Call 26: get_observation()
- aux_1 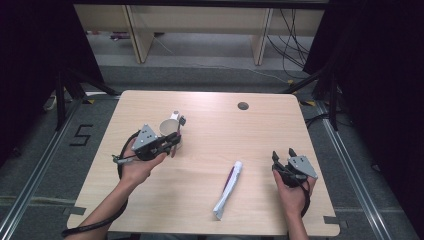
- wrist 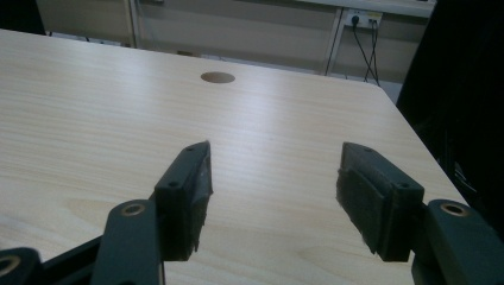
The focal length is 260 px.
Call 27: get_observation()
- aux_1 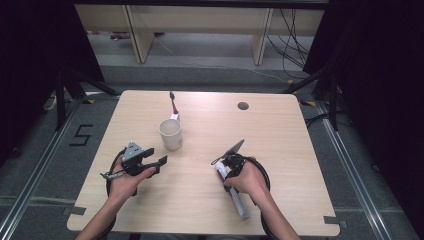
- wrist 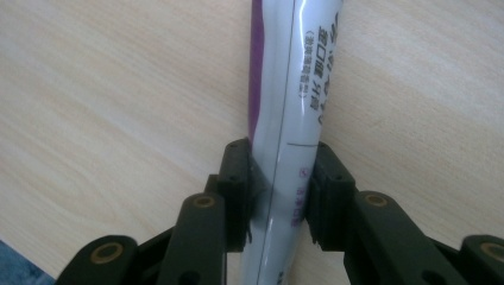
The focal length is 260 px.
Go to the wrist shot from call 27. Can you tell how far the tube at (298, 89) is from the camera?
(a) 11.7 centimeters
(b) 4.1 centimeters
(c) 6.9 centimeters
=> (c) 6.9 centimeters
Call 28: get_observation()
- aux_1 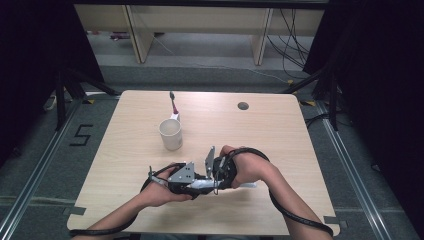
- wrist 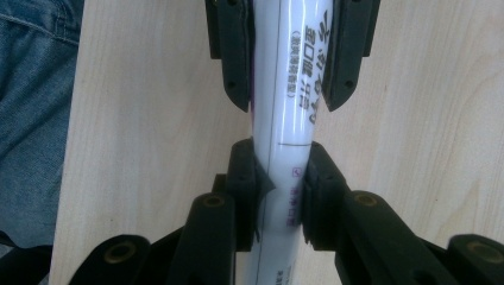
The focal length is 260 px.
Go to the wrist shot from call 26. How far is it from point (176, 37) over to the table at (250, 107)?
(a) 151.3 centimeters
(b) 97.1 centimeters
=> (a) 151.3 centimeters
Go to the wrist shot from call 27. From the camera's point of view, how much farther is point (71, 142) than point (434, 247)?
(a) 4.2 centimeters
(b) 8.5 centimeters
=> (b) 8.5 centimeters
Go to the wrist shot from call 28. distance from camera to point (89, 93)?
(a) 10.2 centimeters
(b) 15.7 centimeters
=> (b) 15.7 centimeters
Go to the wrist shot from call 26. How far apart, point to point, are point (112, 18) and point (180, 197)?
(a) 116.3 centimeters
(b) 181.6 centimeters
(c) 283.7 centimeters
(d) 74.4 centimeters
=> (b) 181.6 centimeters
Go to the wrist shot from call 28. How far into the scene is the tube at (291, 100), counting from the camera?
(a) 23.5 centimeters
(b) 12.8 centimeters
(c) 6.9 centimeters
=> (c) 6.9 centimeters
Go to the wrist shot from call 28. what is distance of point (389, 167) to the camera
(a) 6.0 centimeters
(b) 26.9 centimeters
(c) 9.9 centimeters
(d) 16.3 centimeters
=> (d) 16.3 centimeters
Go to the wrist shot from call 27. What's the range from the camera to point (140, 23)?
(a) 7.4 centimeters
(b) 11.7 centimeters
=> (b) 11.7 centimeters
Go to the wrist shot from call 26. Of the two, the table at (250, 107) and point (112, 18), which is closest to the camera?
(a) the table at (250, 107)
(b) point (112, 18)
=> (a) the table at (250, 107)
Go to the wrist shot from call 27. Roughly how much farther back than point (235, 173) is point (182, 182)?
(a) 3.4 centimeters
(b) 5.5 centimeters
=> (b) 5.5 centimeters
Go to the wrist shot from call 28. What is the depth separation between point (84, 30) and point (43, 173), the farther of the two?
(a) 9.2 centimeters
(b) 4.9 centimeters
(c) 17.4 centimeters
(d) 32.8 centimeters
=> (b) 4.9 centimeters
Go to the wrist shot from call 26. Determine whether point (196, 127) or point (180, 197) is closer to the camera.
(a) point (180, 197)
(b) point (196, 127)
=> (a) point (180, 197)
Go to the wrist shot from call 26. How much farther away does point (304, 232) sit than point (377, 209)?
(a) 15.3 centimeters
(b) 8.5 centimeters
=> (b) 8.5 centimeters
